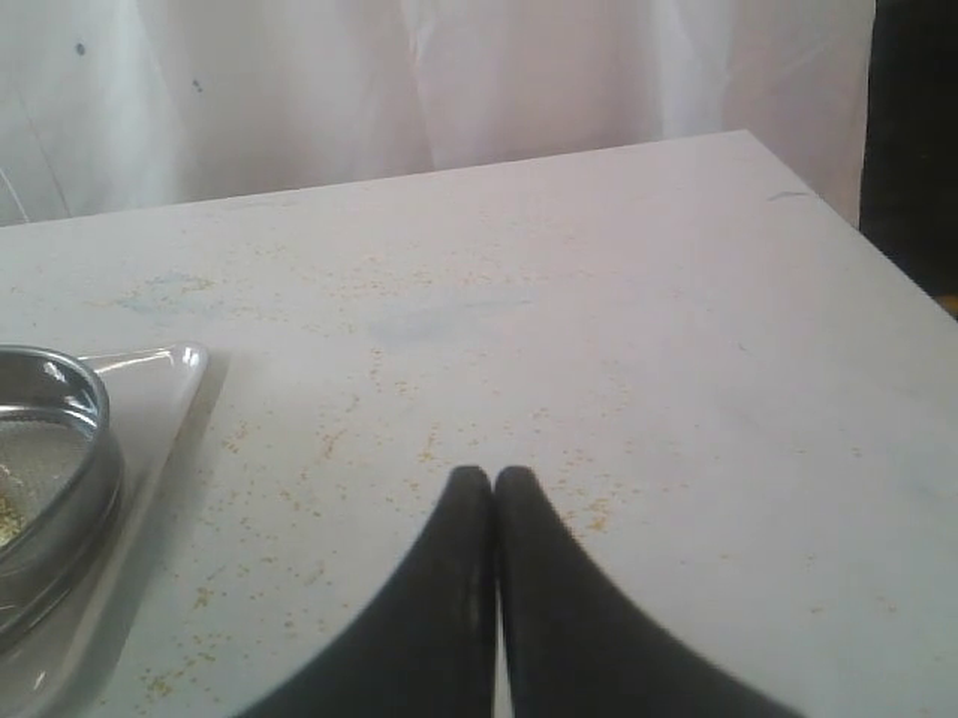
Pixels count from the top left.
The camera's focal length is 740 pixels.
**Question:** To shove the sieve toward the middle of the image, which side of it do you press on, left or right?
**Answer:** Left

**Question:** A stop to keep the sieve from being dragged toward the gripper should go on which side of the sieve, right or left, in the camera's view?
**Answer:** Right

